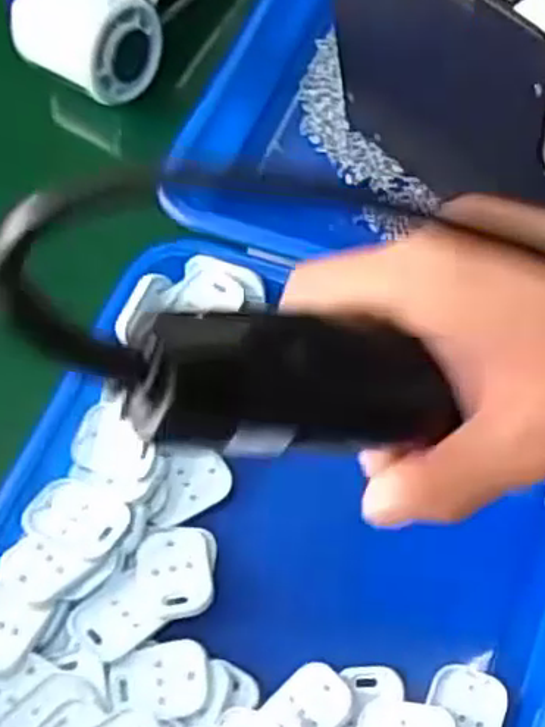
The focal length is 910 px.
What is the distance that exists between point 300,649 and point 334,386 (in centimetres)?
18.7

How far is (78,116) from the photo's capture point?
55.6 cm

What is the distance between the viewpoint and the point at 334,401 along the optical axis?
23.6cm

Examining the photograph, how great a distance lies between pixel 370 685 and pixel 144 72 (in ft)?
1.14

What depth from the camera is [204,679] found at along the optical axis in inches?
14.52

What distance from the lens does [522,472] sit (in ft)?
0.81

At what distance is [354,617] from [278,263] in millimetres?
166

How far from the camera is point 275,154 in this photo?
1.619 feet

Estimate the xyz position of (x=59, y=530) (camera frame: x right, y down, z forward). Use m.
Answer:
(-0.087, 0.070, 0.392)

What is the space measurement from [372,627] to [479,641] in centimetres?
4.5

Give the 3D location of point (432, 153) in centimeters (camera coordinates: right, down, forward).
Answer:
(8.1, -10.6, 45.7)

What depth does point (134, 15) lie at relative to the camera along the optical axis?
49.5 cm

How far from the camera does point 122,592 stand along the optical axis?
38.9 centimetres

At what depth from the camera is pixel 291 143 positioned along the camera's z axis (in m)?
0.49

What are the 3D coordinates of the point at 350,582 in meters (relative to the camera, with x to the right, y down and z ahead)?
(0.034, 0.094, 0.388)

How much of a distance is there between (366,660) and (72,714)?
0.384 ft

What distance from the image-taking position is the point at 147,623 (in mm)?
381
